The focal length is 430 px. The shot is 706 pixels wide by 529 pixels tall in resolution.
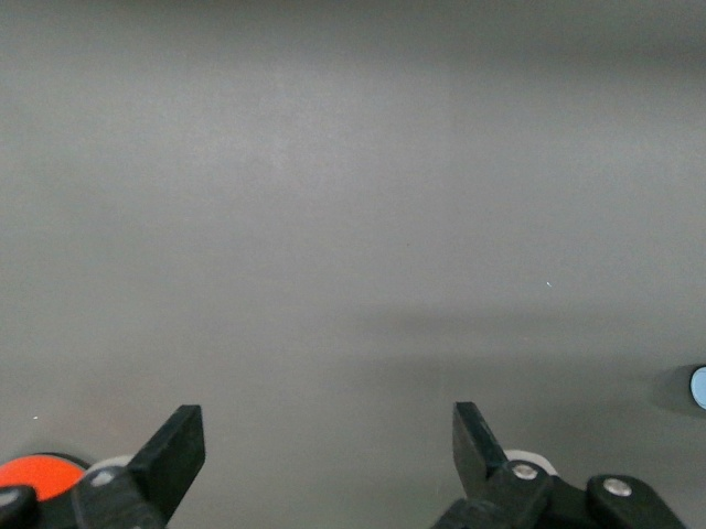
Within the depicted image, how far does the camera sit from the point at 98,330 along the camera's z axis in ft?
1.880

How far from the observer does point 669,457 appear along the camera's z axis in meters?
0.590

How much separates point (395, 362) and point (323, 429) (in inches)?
5.45

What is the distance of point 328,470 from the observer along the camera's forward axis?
1.965 ft

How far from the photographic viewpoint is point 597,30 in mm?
511

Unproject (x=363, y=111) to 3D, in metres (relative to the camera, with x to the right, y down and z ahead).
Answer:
(0.009, -0.195, 0.528)

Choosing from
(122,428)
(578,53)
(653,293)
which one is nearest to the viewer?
(578,53)

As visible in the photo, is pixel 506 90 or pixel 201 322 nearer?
pixel 506 90

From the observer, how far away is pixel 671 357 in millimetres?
569

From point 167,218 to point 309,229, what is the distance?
0.185 m

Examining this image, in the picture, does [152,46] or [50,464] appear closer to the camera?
[152,46]

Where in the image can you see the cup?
(697,389)

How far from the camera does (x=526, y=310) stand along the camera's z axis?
562 millimetres

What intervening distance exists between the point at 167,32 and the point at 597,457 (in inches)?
31.31

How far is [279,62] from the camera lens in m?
0.520

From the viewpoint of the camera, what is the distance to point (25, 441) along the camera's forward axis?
0.598m

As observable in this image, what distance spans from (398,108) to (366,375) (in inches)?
13.69

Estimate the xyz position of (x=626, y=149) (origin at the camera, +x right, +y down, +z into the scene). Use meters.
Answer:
(0.338, -0.151, 0.531)
